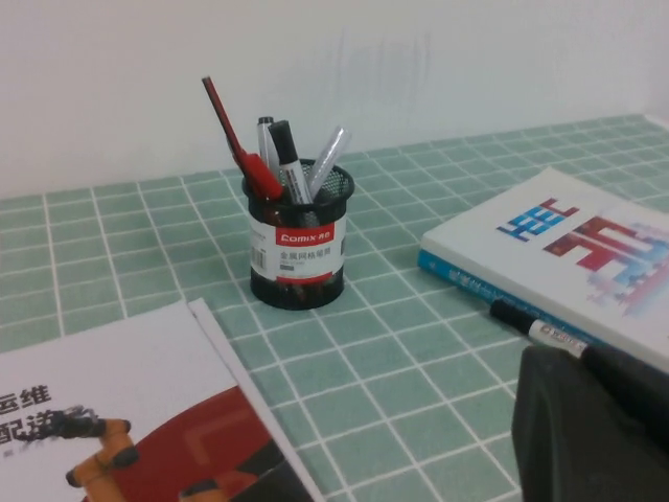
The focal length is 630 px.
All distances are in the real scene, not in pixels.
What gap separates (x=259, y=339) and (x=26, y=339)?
17.7 centimetres

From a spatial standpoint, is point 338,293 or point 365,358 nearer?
point 365,358

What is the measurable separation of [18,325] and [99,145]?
10.58 inches

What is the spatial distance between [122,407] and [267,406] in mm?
97

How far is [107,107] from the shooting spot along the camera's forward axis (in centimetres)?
68.7

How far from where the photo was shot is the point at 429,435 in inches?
16.46

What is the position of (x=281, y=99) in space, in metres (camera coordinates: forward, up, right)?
(0.762, 0.191, -0.055)

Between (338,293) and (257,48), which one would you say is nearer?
(338,293)

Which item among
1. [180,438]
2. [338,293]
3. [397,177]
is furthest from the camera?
[397,177]

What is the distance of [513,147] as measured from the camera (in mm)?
848

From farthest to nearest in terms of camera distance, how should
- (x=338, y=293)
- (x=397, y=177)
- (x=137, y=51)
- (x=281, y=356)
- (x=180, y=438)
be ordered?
(x=397, y=177) > (x=137, y=51) > (x=338, y=293) > (x=281, y=356) > (x=180, y=438)

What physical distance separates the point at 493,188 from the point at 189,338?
41.6cm

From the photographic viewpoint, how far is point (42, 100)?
2.162 feet

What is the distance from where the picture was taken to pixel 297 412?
0.43m

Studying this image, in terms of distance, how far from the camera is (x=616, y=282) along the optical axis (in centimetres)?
53.0

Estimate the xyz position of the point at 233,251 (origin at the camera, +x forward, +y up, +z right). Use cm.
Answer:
(60.5, 0.7, -9.0)

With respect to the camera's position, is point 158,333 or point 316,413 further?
point 158,333

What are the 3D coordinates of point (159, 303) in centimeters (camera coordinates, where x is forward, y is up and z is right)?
(53.0, -3.8, -14.1)

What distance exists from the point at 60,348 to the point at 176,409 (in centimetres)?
11.5

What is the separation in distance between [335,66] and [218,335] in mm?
409

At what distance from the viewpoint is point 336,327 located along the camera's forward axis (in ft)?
1.67

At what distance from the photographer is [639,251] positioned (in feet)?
1.89

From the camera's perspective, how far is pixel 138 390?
0.44 m
